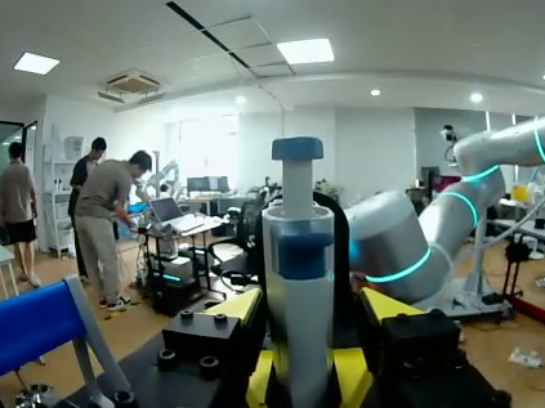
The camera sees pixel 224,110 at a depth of 5.26 m.
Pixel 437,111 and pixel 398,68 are 2.08 m apart.
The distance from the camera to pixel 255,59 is 3.15 m.
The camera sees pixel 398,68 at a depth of 3.16 m.
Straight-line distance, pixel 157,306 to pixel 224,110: 4.16 m.
